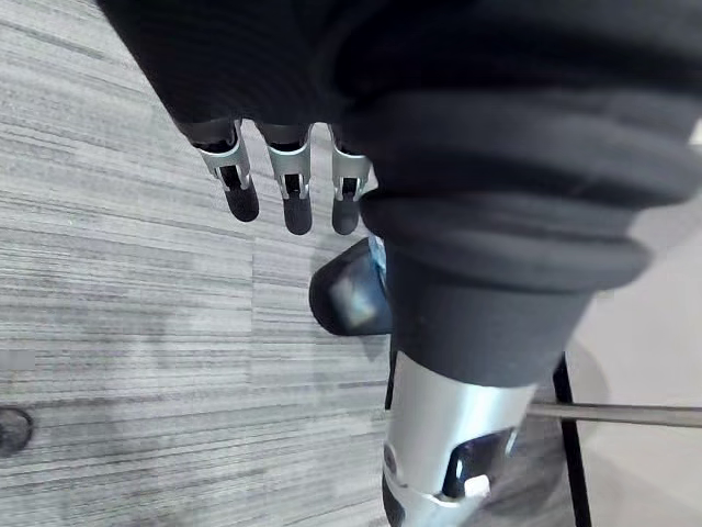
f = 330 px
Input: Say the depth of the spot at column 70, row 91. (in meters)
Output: 0.502
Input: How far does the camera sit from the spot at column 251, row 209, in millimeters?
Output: 179
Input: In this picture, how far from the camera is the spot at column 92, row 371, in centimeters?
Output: 45.4
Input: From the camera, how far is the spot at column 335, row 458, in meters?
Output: 0.610
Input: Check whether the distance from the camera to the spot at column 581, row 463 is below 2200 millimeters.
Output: Yes
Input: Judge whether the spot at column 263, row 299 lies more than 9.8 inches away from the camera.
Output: Yes
